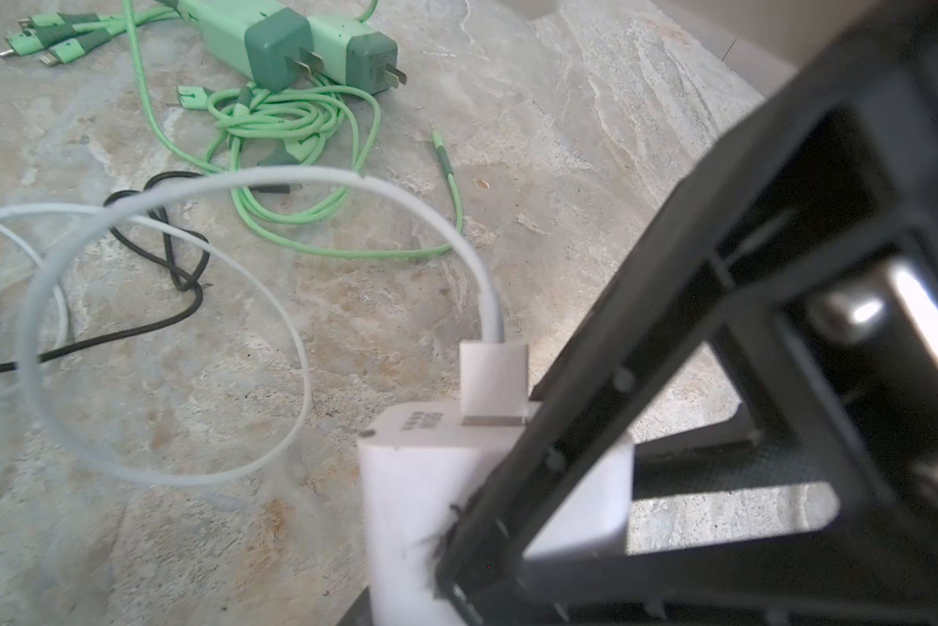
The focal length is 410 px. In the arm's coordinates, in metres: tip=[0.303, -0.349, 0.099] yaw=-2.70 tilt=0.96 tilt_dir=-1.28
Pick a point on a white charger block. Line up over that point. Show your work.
White charger block: pixel (429, 459)
Spot straight below the gripper: (489, 607)
Error right in the picture ≈ -0.018 m
Error up in the picture ≈ 0.022 m
Picture right, in the arm's axes = (cos(yaw), sin(yaw)) = (cos(-2.70), sin(-2.70)) = (-0.904, -0.427)
Picture up, in the arm's axes = (-sin(yaw), cos(yaw)) = (0.427, -0.904)
Move = error right * picture right + error up * picture up = -0.018 * (-0.904, -0.427) + 0.022 * (0.427, -0.904) = (0.026, -0.012) m
Target = tip + move = (0.303, -0.349) + (0.026, -0.012) = (0.329, -0.361) m
Distance to move = sqrt(0.026^2 + (-0.012)^2) = 0.029 m
Lined up to begin with (within 0.02 m)? 0.029 >= 0.02, so no
